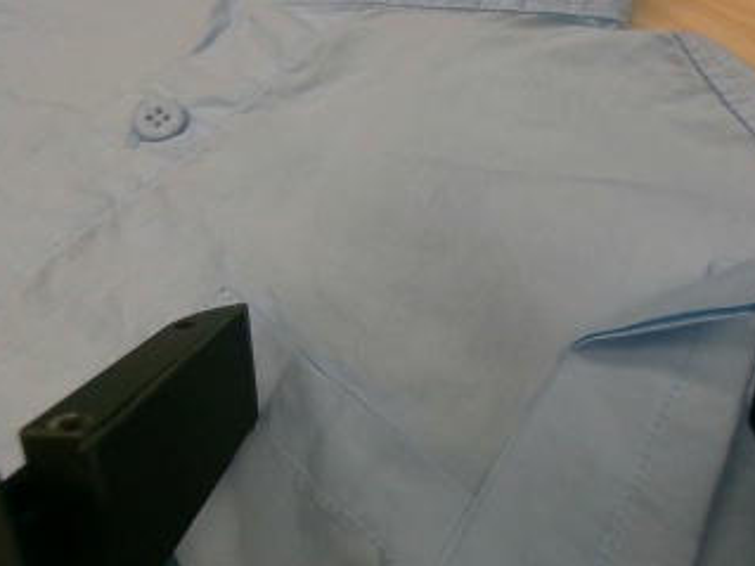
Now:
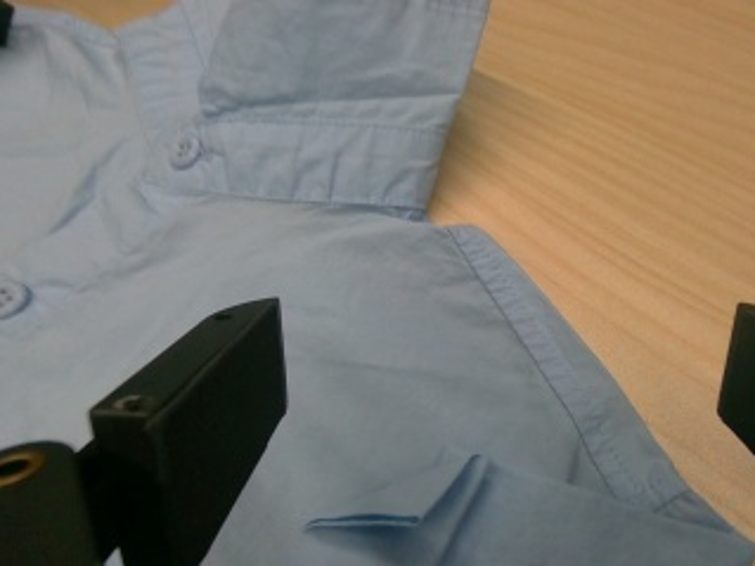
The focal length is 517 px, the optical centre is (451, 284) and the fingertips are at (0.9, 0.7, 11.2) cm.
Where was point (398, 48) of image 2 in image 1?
out of view
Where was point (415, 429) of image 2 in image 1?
[672, 247]
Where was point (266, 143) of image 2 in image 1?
out of view
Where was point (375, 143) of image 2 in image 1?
out of view
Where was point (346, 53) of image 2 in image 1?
out of view
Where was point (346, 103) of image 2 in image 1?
out of view
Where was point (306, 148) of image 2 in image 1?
out of view
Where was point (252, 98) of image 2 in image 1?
out of view
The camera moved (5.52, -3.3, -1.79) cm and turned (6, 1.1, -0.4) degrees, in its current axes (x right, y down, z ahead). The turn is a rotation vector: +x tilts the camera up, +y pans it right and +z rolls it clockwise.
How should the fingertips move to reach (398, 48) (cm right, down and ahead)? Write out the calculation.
Same point in image 1: out of view, so can't triangulate
Depth ≈ 15.9 cm
Right of the camera = (x − centre x) × depth / focal length = (398 − 451) × 15.9 / 517 = -1.6 cm
Down from the camera = (y − centre y) × depth / focal length = (48 − 284) × 15.9 / 517 = -7.3 cm
From the fingertips = (right, down, depth) − fingertips = (-1.6, -7.3, 15.9) − (0.9, 0.7, 11.2) = (-2.5, -8.0, 4.7) cm
If I closed now, would that point be between the fingertips? no
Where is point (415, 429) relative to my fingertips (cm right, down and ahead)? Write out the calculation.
Same point in image 1: (672, 247)
Lens distortion: small
Without the rotation = (672, 247) rotated by (-6, -1.1, 0.4) degrees = (660, 303)
Disparity in x = 660 − 415 = 245 px
Pixels from centre = 660 − 451 = 209 px
Depth = (focal length × move right − pixels from centre × move ahead) / disparity = (517 × 5.52 − 209 × (-1.79)) / 245 = (2853.84 − (-374.11)) / 245 = 3227.95 / 245 = 13.2 cm
Right of the camera = (x − centre x) × depth / focal length = (415 − 451) × 13.2 / 517 = -0.9 cm
Down from the camera = (y − centre y) × depth / focal length = (429 − 284) × 13.2 / 517 = 3.7 cm
From the fingertips = (right, down, depth) − fingertips = (-0.9, 3.7, 13.2) − (0.9, 0.7, 11.2) = (-1.8, 3.0, 2.0) cm
If I closed now, would that point be between the fingertips? no
